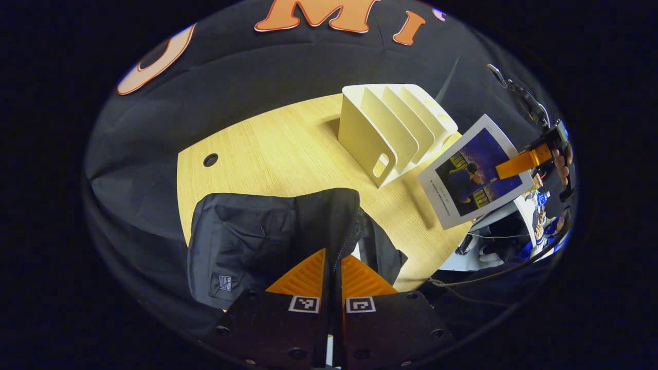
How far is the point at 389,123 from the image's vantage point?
0.359 metres

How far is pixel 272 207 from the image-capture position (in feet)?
1.060

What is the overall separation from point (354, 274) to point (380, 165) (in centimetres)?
37.5

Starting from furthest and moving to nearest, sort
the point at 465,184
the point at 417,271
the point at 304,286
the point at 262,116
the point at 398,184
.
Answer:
the point at 262,116 > the point at 398,184 > the point at 417,271 > the point at 465,184 > the point at 304,286

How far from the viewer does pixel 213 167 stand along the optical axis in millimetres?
408

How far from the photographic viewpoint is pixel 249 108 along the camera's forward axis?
468 millimetres

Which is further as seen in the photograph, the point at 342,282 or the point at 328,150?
the point at 328,150

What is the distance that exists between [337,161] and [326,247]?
0.340m

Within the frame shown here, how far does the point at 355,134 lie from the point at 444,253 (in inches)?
17.17

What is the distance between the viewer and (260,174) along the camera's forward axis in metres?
0.408

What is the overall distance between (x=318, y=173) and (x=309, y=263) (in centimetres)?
32.8

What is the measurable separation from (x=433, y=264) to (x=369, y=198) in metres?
0.269

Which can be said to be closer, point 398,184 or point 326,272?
point 326,272

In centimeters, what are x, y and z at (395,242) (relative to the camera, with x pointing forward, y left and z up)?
(34.5, -16.2, -14.7)

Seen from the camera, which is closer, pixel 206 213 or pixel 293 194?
pixel 206 213

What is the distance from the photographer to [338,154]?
0.459 m

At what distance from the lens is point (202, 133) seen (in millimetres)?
433

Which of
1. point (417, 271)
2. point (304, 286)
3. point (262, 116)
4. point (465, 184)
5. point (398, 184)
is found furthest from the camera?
point (262, 116)

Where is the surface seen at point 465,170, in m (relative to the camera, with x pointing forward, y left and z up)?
(0.238, -0.273, 0.039)

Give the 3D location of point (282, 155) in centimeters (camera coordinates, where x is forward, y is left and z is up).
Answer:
(44.4, 12.4, 10.5)

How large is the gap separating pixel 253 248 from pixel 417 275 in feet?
1.251

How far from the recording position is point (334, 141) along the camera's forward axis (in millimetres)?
485

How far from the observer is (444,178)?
0.952 ft
